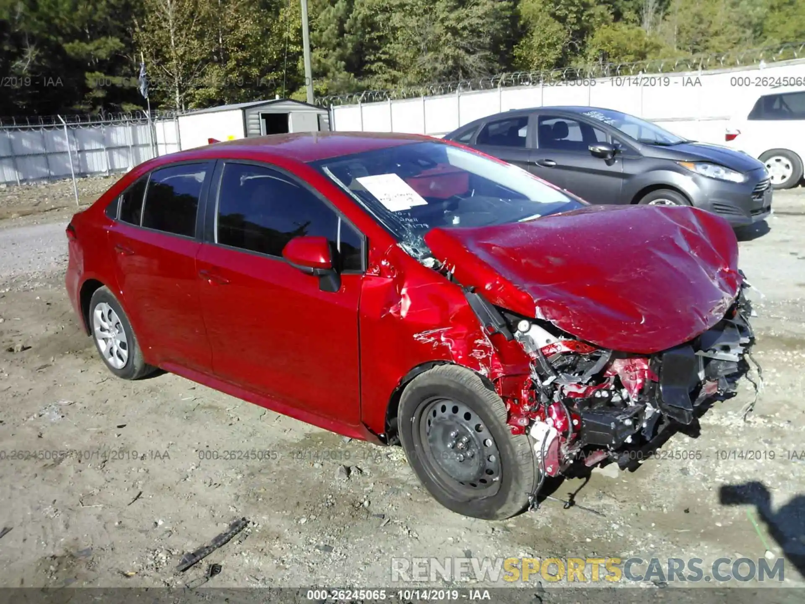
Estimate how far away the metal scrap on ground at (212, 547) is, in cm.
317.8
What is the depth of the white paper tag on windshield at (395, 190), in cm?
361.9
